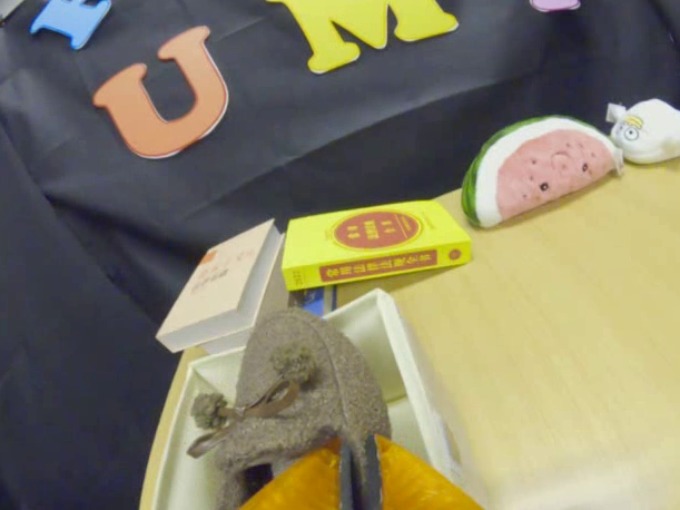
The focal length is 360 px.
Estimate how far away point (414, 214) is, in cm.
58.3
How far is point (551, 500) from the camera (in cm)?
20.2
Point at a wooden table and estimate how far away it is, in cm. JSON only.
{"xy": [653, 341], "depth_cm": 27.4}
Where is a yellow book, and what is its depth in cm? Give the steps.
Pixel: (375, 243)
Opposite edges: (281, 256), (462, 228)
Size in the image = √((462 − 281)² + (256 − 228)²) = 183 px
True size ≈ 27.2 cm
Depth = focal length × true size ÷ size in the image = 360 × 27.2 ÷ 183 = 53.5 cm
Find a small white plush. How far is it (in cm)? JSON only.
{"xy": [653, 130], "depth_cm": 44.6}
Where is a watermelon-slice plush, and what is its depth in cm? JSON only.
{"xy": [540, 167], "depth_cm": 49.8}
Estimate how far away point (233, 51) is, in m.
0.577
